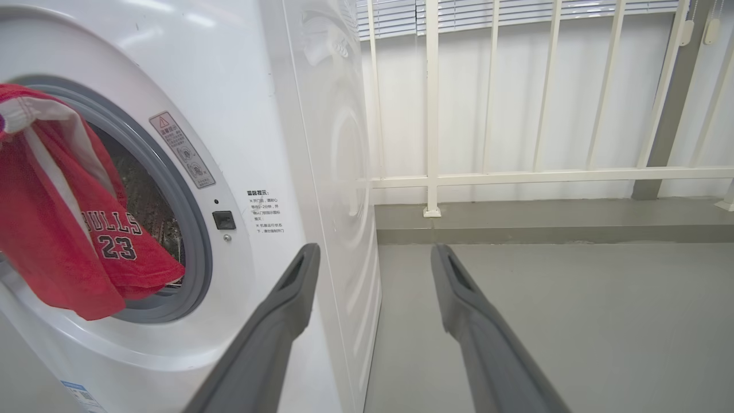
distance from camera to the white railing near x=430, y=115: 41 in
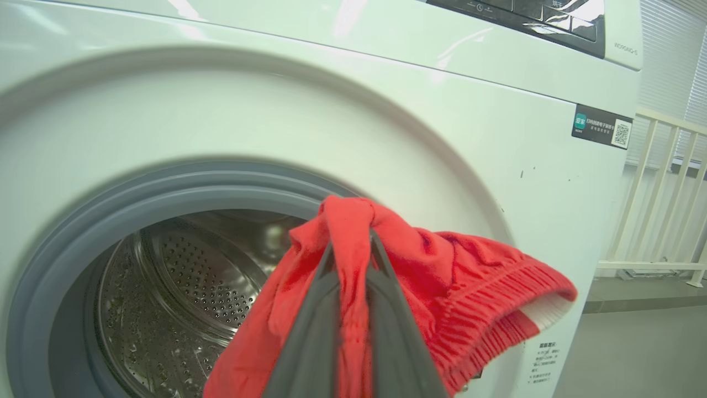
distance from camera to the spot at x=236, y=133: 6 in
